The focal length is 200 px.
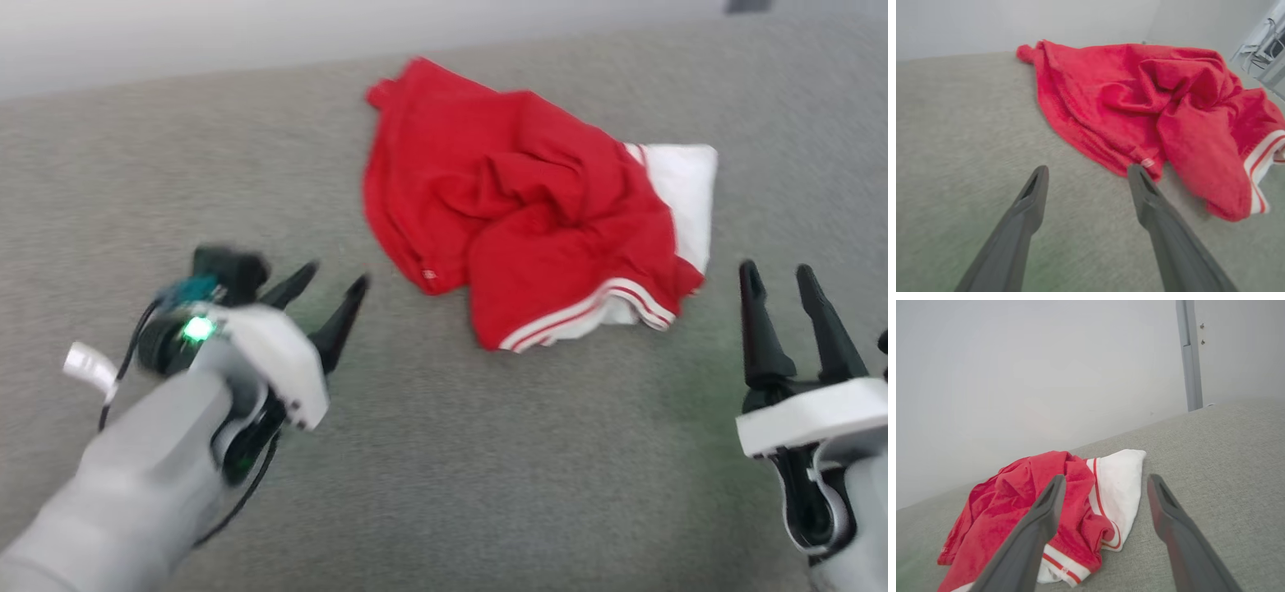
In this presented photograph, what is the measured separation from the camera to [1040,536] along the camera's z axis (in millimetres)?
76

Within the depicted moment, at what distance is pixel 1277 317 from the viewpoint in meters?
0.485

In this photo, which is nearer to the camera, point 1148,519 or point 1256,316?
point 1148,519

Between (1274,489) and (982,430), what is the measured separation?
61.0 centimetres

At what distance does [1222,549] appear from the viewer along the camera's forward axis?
0.518 feet

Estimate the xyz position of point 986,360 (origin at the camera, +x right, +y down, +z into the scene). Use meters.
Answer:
(-0.242, -0.200, 0.475)

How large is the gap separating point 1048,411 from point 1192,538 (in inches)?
20.07

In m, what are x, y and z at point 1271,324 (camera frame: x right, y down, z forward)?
(0.487, -0.330, 0.493)

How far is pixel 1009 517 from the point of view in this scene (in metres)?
0.214

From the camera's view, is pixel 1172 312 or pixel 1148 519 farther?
pixel 1172 312

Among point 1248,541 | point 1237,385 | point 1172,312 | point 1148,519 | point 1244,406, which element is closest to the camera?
point 1248,541

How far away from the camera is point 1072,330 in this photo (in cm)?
45.3

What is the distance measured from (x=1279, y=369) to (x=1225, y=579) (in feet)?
2.523

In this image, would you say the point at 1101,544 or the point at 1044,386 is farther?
the point at 1044,386

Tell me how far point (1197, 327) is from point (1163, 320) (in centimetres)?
12.0

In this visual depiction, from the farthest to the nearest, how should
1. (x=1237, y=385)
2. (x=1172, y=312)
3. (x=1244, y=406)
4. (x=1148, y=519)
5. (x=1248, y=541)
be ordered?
1. (x=1237, y=385)
2. (x=1172, y=312)
3. (x=1244, y=406)
4. (x=1148, y=519)
5. (x=1248, y=541)

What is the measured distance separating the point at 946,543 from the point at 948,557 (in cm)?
2.4

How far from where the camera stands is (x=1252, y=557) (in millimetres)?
146

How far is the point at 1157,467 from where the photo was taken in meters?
0.264

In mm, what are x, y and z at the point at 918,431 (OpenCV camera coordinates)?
(-465, -39, 551)

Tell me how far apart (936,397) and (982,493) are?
0.356 meters

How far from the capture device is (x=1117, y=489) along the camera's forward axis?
217mm

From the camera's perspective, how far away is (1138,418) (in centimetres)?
55.1
